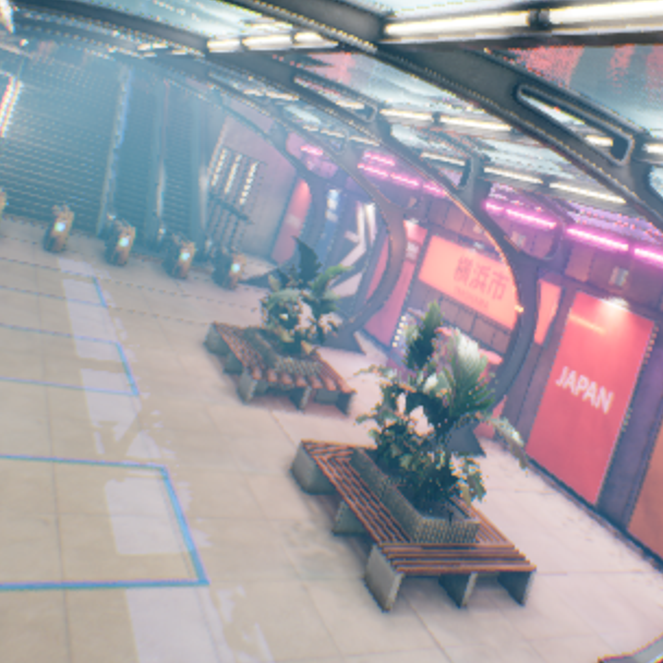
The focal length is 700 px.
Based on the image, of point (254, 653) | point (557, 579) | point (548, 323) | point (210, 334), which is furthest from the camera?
point (210, 334)

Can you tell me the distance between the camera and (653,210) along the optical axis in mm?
8050

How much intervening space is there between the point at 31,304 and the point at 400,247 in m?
10.7

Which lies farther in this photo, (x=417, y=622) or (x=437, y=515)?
(x=437, y=515)

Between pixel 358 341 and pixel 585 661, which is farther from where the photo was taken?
pixel 358 341

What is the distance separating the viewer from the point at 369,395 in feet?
64.9

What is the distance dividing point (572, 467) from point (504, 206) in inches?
281

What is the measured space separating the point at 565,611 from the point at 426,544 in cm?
270

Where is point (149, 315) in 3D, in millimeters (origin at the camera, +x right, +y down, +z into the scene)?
(-4872, -679, 20958)

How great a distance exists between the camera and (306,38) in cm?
782

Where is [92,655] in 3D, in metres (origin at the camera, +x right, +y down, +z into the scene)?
(-2.30, 3.15, 8.52)

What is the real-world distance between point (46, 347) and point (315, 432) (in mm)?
5923

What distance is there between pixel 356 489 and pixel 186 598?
347cm

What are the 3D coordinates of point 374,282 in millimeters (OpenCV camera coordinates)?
(1744, -1975, 26664)

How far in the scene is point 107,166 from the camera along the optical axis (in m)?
32.3

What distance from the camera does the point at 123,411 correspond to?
14.4m

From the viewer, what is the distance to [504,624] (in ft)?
36.1

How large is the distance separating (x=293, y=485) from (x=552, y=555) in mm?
5000

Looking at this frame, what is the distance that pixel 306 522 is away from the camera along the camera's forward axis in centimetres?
1230

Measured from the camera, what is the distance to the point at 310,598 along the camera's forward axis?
1040 cm

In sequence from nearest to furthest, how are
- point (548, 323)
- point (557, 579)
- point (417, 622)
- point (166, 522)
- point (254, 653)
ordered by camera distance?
point (254, 653) → point (417, 622) → point (166, 522) → point (557, 579) → point (548, 323)

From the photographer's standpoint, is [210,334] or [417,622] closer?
[417,622]

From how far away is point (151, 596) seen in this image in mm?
9618
